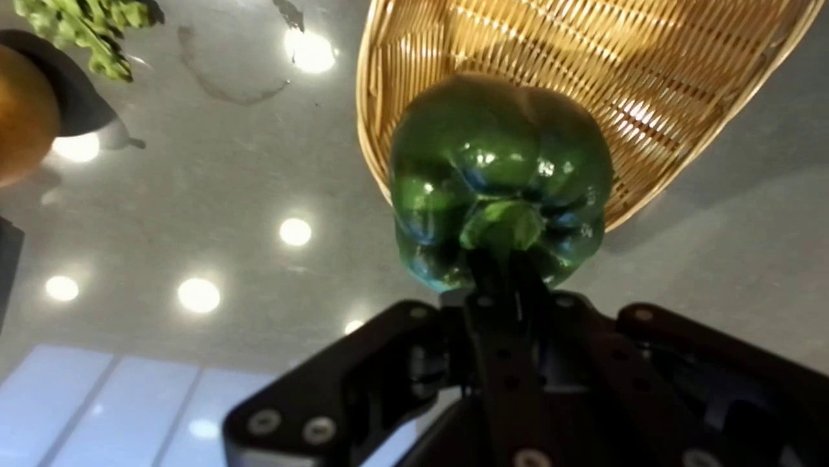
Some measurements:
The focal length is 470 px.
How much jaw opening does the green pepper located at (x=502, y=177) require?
7.5 cm.
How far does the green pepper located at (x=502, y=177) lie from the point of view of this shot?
14.7 cm.
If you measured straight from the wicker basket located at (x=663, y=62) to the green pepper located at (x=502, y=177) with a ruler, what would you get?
14.5 cm.
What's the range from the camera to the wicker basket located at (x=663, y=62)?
23.4 cm.
